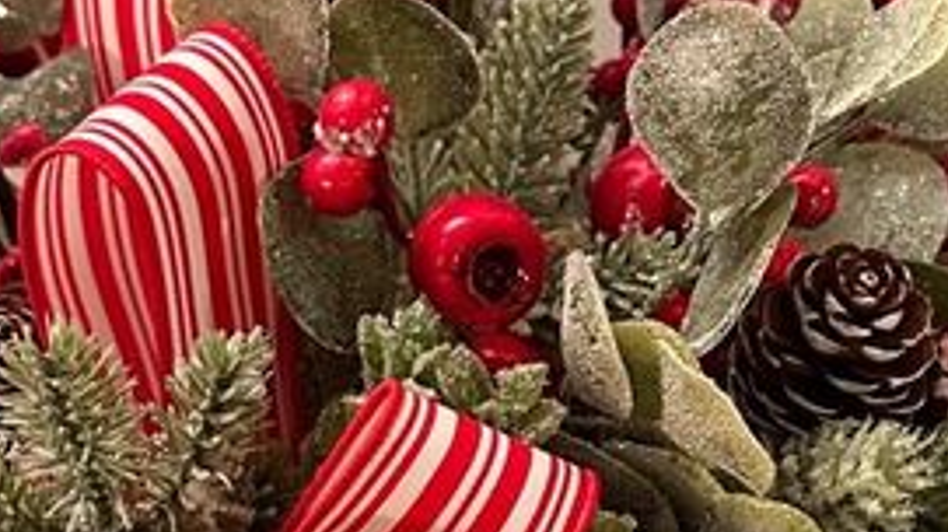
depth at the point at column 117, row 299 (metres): 0.548
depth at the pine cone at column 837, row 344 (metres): 0.582
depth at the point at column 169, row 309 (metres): 0.553
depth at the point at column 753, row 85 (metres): 0.538
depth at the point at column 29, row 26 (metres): 0.641
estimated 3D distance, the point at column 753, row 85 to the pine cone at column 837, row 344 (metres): 0.061
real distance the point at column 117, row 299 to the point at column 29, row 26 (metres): 0.115
